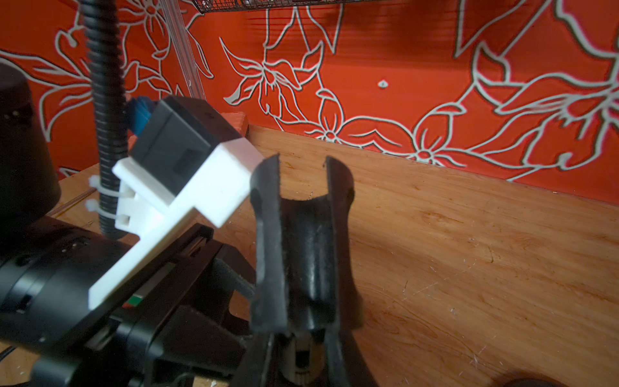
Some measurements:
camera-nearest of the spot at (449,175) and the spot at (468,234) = The spot at (468,234).
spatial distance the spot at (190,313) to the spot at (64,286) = 64 mm.
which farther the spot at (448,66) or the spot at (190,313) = The spot at (448,66).
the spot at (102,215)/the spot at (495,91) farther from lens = The spot at (495,91).
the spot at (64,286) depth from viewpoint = 107 mm.
